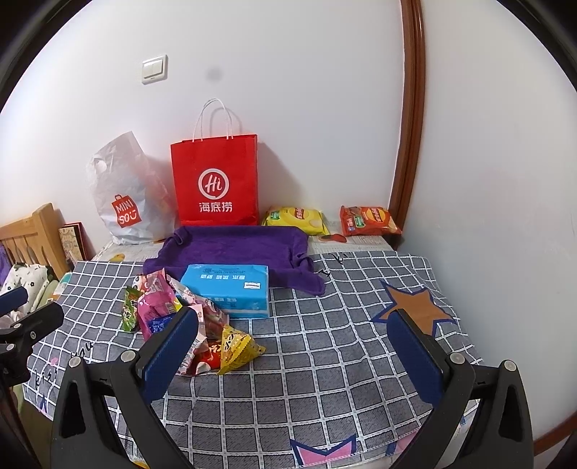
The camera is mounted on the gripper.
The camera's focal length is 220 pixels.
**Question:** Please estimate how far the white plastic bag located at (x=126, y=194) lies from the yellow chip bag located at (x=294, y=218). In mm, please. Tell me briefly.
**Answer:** 482 mm

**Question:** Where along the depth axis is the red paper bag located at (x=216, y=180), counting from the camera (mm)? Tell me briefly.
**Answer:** The red paper bag located at (x=216, y=180) sits about 529 mm away.

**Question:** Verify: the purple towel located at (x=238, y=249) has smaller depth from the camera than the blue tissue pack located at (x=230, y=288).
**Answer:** no

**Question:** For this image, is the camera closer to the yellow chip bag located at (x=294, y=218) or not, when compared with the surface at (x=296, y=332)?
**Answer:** no

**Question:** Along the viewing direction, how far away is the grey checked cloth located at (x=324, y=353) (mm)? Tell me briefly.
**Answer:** 299 mm, roughly.

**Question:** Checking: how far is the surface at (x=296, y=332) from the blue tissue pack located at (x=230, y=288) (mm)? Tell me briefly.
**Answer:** About 127 mm.

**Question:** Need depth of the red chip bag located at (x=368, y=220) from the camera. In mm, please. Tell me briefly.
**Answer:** The depth is 658 mm.

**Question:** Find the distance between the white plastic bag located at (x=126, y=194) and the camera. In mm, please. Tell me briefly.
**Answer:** Around 459 mm.

